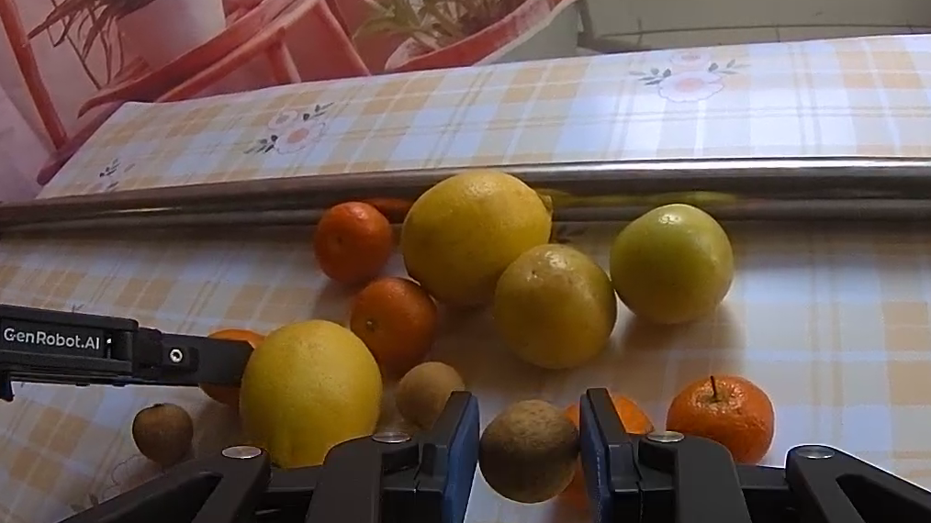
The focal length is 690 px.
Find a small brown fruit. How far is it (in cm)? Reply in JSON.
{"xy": [526, 447], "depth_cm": 12.7}
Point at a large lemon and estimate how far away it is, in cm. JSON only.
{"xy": [312, 384], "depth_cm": 23.5}
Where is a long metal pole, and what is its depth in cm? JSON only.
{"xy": [771, 190], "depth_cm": 27.9}
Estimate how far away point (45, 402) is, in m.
0.33
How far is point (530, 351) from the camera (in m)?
0.26
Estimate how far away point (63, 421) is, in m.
0.31
